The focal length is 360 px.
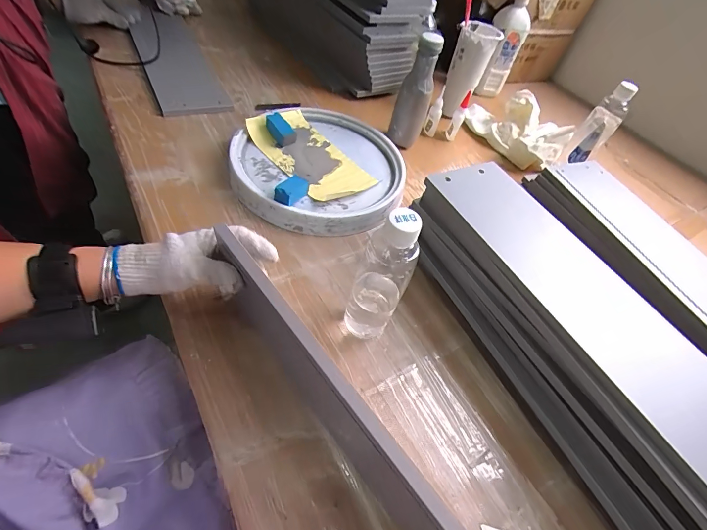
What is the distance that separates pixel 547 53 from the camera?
1.033m

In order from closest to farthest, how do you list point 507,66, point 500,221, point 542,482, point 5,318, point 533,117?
point 5,318 < point 542,482 < point 500,221 < point 533,117 < point 507,66

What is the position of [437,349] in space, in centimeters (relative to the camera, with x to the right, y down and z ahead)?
(10.8, 10.9, 45.9)

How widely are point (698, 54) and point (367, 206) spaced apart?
1199 millimetres

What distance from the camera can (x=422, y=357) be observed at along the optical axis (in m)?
0.447

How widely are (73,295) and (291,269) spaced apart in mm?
239

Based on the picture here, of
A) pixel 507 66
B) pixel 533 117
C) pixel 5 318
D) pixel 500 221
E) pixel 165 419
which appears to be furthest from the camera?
pixel 507 66

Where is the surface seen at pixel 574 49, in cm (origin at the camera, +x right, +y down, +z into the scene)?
(66.8, -65.2, 107.9)

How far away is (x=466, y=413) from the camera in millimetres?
417

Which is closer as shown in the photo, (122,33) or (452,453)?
(452,453)

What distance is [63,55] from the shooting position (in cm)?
66.2

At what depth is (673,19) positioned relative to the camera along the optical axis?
1.011m

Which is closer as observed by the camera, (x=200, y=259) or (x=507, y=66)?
(x=200, y=259)

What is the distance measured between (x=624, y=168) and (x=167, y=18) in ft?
3.820

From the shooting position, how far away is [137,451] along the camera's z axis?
0.411m

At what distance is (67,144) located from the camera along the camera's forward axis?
68.8 centimetres

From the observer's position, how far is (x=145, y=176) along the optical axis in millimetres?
552

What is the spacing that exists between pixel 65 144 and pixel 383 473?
2.629 ft

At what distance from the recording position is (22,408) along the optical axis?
394mm

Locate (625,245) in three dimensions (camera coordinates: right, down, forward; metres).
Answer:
(0.470, -0.034, 0.617)

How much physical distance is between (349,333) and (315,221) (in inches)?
6.83

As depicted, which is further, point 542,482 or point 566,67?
point 566,67

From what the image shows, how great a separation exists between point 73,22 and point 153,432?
3.068 feet
